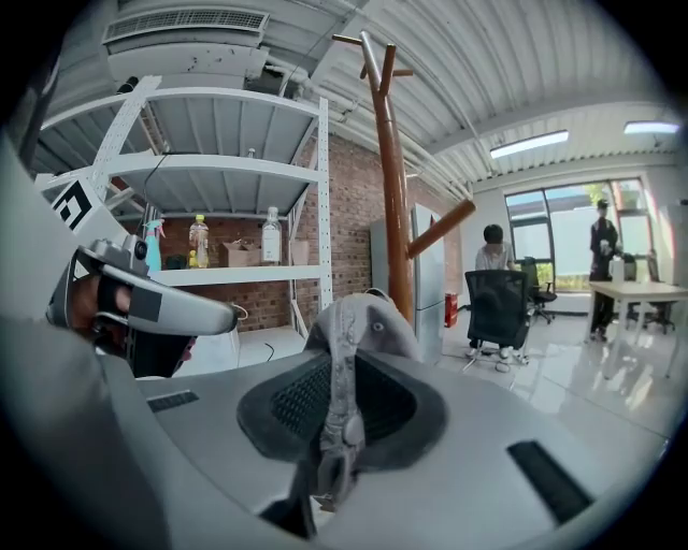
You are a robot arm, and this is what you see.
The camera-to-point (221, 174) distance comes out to 0.54 m.
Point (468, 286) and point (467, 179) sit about 3.23 m from each other.
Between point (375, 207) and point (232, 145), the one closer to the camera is point (232, 145).
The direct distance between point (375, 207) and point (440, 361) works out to 1.83 m.
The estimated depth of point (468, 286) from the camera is 1.14 m.
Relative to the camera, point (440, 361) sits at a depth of 1.42 m.
